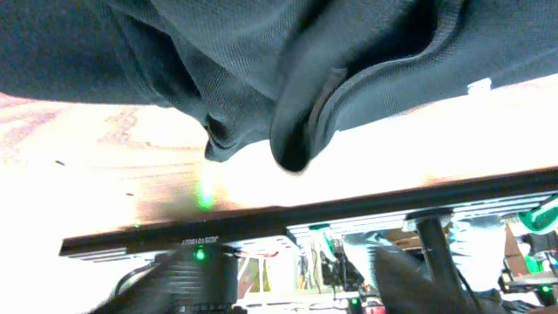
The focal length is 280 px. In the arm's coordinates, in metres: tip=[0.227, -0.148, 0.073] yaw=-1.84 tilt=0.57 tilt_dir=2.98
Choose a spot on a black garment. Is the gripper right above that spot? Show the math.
Black garment: at (285, 71)
Spot straight below the gripper: (270, 111)
Gap right in the image ≈ 0.007 m
Gap up in the image ≈ 0.025 m
Image right, in the arm's axes = (cos(yaw), sin(yaw)) = (cos(-1.84), sin(-1.84)) = (-0.266, -0.964)
Image up, in the arm's axes = (-sin(yaw), cos(yaw)) = (0.964, -0.266)
Move = gap right * image right + gap up * image up = 0.007 * (-0.266, -0.964) + 0.025 * (0.964, -0.266) = (0.022, -0.013) m
Target = tip + move = (0.227, -0.148) + (0.022, -0.013) = (0.249, -0.161) m
Length of the move = sqrt(0.022^2 + (-0.013)^2) = 0.026 m
Lined up (within 0.02 m)? 0.026 >= 0.02, so no
